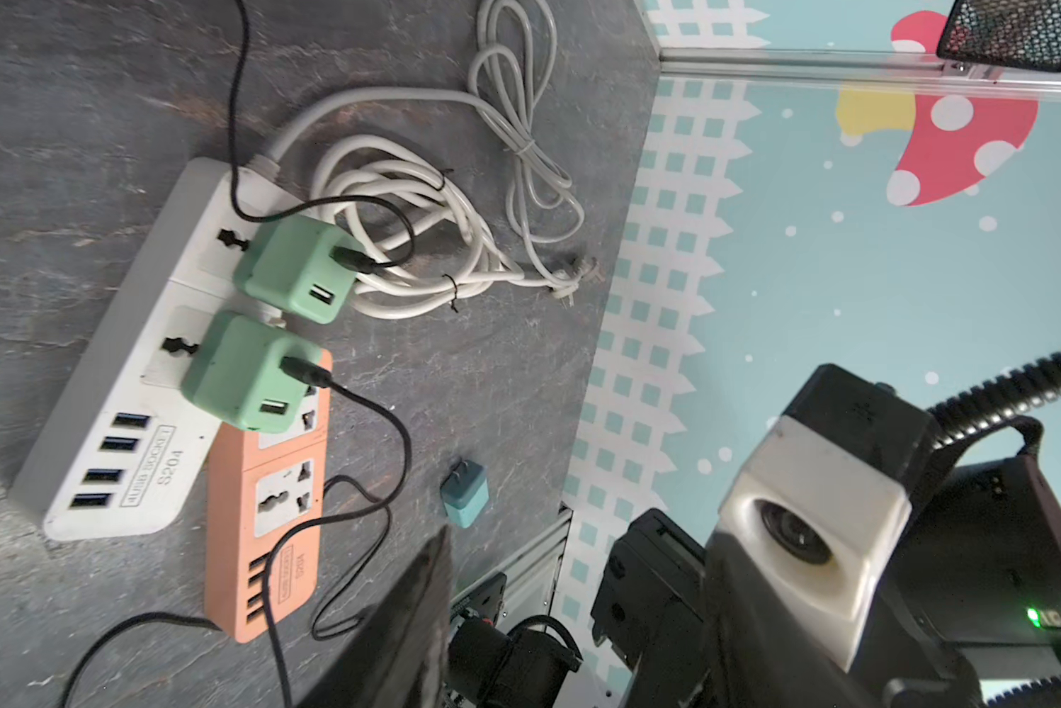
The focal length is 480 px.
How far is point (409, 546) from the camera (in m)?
0.432
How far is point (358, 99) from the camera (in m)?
0.288
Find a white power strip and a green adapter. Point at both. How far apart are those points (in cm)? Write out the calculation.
White power strip: at (118, 453), depth ≈ 19.8 cm
Green adapter: at (236, 382), depth ≈ 20.1 cm
Gap in the image plane ≈ 5.4 cm
Depth gap = 20.1 - 19.8 = 0.3 cm
Straight-line distance = √(gap in the image plane² + depth gap²) = √(5.4² + 0.3²) = 5.4 cm
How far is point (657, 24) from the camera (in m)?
0.745
